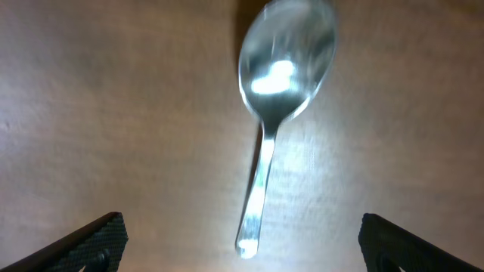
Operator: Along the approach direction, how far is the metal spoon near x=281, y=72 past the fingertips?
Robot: 4.6 cm
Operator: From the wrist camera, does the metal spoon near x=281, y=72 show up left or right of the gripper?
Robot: right
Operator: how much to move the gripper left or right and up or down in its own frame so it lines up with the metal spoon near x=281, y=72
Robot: right: 2.0 cm, up: 5.0 cm
